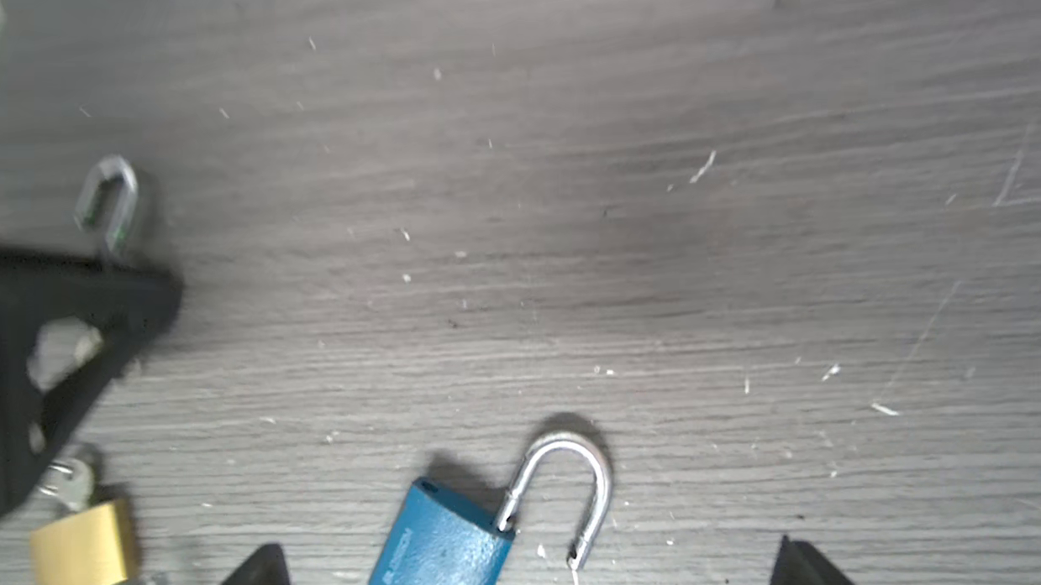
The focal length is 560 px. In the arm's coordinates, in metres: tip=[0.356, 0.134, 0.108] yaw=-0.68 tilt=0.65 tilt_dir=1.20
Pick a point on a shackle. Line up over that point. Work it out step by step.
Shackle: pixel (558, 441)
Spot straight below the gripper: (594, 460)
Error right in the picture ≈ -0.012 m
Error up in the picture ≈ 0.006 m
Picture right, in the arm's axes = (cos(yaw), sin(yaw)) = (cos(-0.68), sin(-0.68)) = (0.778, -0.629)
Picture up, in the arm's axes = (-sin(yaw), cos(yaw)) = (0.629, 0.778)
Move = error right × picture right + error up × picture up = -0.012 × (0.778, -0.629) + 0.006 × (0.629, 0.778) = (-0.006, 0.012) m
Target = tip + move = (0.356, 0.134) + (-0.006, 0.012) = (0.350, 0.146) m
Distance to move = √((-0.006)² + 0.012²) = 0.013 m
Lined up already (within 0.02 m)? 0.013 < 0.02, so yes
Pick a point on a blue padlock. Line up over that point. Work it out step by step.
Blue padlock: pixel (446, 550)
Spot straight below the gripper: (594, 460)
Error right in the picture ≈ -0.046 m
Error up in the picture ≈ -0.026 m
Picture right, in the arm's axes = (cos(yaw), sin(yaw)) = (cos(-0.68), sin(-0.68)) = (0.778, -0.629)
Picture up, in the arm's axes = (-sin(yaw), cos(yaw)) = (0.629, 0.778)
Move = error right × picture right + error up × picture up = -0.046 × (0.778, -0.629) + (-0.026) × (0.629, 0.778) = (-0.052, 0.009) m
Target = tip + move = (0.356, 0.134) + (-0.052, 0.009) = (0.304, 0.143) m
Distance to move = √((-0.052)² + 0.009²) = 0.053 m
Lined up already (within 0.02 m)? 0.053 ≥ 0.02, so no
